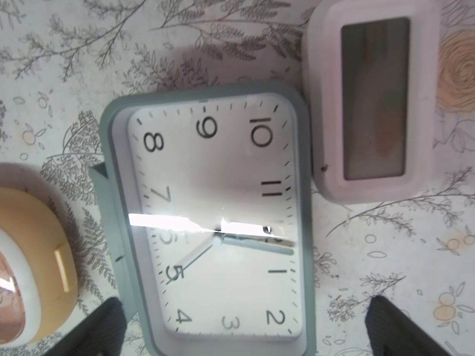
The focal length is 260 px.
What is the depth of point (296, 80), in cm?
14.8
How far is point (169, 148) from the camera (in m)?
0.134
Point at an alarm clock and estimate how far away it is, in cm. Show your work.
Location: (202, 177)
Endpoints: (105, 231), (310, 225)
Size in pixels = √((310 - 105)² + (231 - 225)²) = 205 px
Actual size ≈ 10.6 cm
Distance from the camera = focal length · actual size / size in pixels = 260 · 10.6 / 205 = 13.4 cm
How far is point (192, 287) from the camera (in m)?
0.153
